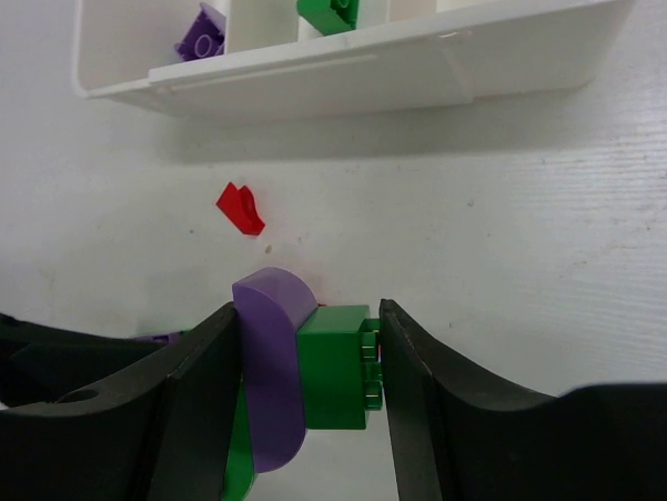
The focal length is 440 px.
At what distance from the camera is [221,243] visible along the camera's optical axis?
30.4 cm

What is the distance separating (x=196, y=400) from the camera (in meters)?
0.09

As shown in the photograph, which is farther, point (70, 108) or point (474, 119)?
point (70, 108)

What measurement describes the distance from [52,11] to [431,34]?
1.415 ft

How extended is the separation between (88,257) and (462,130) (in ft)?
1.05

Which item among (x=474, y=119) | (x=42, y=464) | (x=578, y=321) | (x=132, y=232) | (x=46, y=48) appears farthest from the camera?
(x=46, y=48)

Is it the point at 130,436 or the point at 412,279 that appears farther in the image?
the point at 412,279

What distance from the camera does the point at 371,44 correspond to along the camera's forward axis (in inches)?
6.00

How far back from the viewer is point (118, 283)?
0.35 metres

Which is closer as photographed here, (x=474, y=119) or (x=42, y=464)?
(x=42, y=464)

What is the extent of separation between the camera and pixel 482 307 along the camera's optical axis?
0.22m

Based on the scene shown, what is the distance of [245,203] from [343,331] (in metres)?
0.17

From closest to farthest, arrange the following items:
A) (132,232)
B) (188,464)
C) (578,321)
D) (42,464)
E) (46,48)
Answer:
(42,464) < (188,464) < (578,321) < (132,232) < (46,48)

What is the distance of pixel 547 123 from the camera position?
0.688 ft

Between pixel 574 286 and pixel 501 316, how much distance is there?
0.117ft

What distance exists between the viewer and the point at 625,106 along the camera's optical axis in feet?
0.64

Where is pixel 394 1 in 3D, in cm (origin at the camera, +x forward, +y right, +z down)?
(17.8, 2.5, -10.1)

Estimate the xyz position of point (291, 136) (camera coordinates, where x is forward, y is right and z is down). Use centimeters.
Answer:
(27.8, -2.7, -7.2)

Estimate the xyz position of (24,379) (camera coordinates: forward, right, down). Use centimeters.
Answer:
(17.9, -12.9, 5.4)

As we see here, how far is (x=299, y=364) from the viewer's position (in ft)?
0.43

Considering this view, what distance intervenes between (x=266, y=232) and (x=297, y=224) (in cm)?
2.4

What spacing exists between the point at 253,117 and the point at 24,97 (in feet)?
1.03

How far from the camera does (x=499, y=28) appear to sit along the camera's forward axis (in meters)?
0.14
